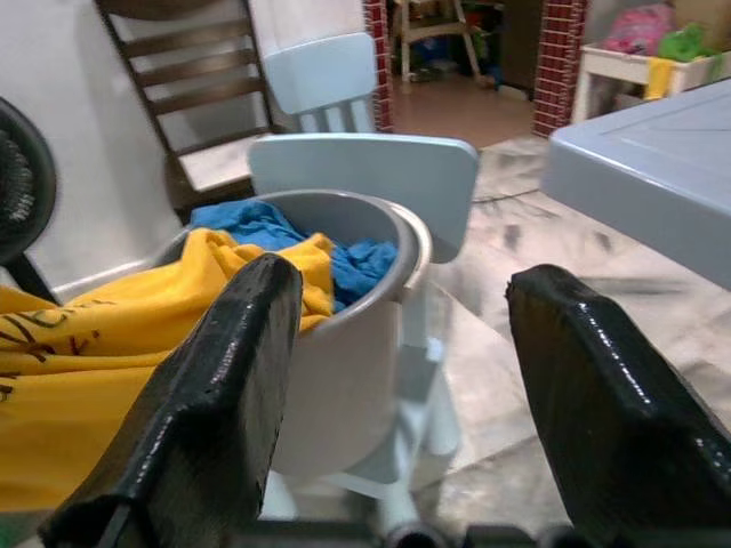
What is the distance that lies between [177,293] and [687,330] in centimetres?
120.8

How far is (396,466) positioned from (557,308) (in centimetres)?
60.5

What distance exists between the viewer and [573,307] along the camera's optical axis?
0.075m

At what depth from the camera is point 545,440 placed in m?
0.086

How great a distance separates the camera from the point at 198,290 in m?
0.332

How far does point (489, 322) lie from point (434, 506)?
0.505m

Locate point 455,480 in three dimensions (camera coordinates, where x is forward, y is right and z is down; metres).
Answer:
(0.894, 0.172, 0.405)

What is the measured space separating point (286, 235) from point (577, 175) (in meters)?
0.381

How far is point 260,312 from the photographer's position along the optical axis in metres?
0.074

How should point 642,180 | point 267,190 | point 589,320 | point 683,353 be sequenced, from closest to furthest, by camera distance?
1. point 589,320
2. point 642,180
3. point 267,190
4. point 683,353

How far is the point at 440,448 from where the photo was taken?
0.916 meters

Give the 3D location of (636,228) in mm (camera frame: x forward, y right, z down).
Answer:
(292, 171, -26)

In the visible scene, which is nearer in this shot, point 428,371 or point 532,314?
point 532,314

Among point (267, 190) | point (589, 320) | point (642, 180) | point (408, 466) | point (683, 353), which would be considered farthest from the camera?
point (683, 353)

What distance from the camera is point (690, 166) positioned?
279 mm

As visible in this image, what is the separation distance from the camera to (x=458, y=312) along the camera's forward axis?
4.127 feet

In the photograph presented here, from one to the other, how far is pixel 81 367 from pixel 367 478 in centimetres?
43.9

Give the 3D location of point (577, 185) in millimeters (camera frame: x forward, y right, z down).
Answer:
(323, 147, -59)

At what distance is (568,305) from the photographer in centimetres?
7.6

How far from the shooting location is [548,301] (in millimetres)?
82

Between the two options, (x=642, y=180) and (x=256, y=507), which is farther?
(x=642, y=180)

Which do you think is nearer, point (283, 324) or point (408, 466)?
point (283, 324)

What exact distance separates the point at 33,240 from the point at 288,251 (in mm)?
408
